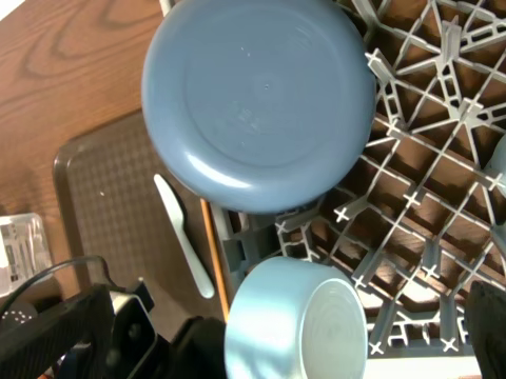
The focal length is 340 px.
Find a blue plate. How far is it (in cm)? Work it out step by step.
Position in the image: (258, 79)
Opposite edges: (143, 106), (373, 106)
Size in the image = 373 - 143 = 230 px
Actual size ~ 17.5 cm
Distance from the camera = focal length * actual size / size in the image = 340 * 17.5 / 230 = 25.9 cm
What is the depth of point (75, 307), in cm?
7.8
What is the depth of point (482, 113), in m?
0.284
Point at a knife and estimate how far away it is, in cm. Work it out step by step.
Position in the image: (174, 211)
Opposite edges: (159, 175), (209, 298)
Size in the image = sqrt((209 - 159)**2 + (298 - 175)**2) = 133 px
Actual size ~ 17.0 cm
Distance from the camera = focal length * actual size / size in the image = 340 * 17.0 / 133 = 43.5 cm
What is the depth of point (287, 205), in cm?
27.5
